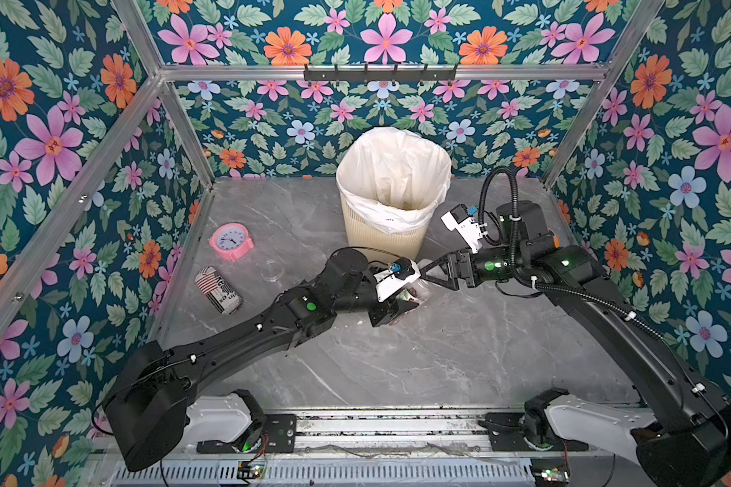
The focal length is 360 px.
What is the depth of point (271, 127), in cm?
110.1
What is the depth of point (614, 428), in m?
0.506
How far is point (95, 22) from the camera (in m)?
0.748
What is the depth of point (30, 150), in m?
0.599
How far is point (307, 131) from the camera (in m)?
1.114
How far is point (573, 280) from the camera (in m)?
0.493
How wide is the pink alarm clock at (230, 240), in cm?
10.4
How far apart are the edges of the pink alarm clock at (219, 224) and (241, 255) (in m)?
0.120
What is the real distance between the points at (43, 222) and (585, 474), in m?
1.124
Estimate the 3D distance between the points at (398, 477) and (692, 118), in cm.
93.8
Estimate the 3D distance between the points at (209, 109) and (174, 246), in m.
0.420
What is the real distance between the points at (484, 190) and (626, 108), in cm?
59.7
